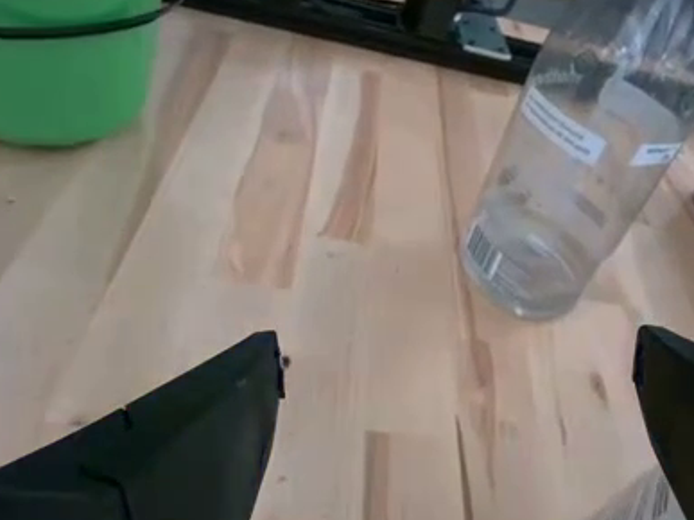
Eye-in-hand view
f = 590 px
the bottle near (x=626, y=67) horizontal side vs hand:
Right
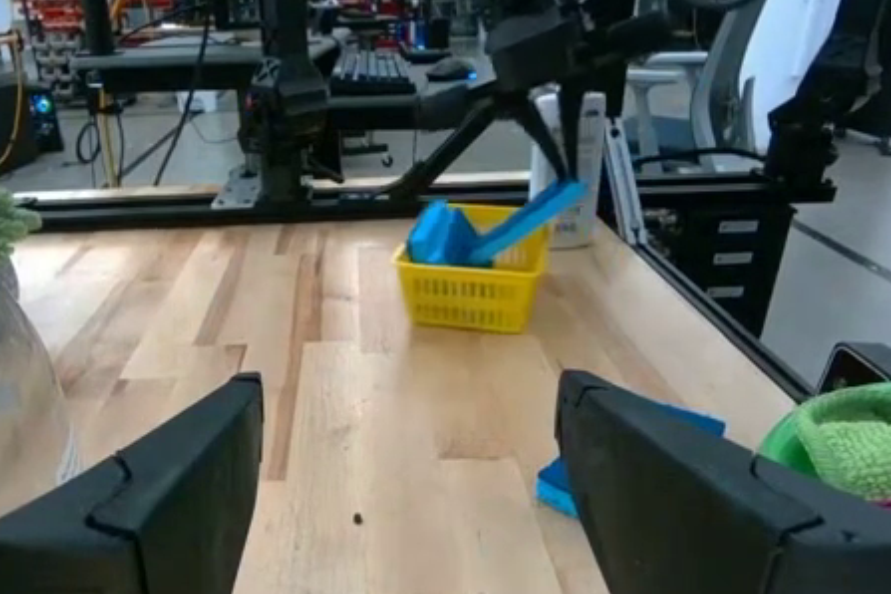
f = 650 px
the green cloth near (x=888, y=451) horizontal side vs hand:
Right
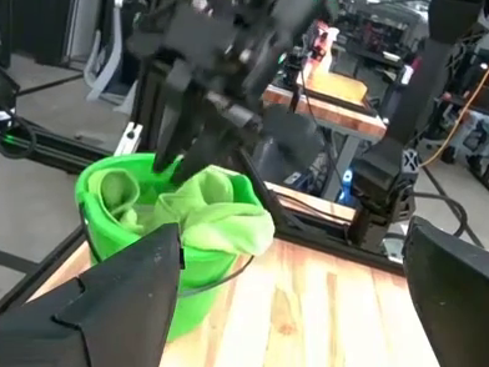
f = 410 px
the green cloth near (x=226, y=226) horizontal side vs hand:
Left
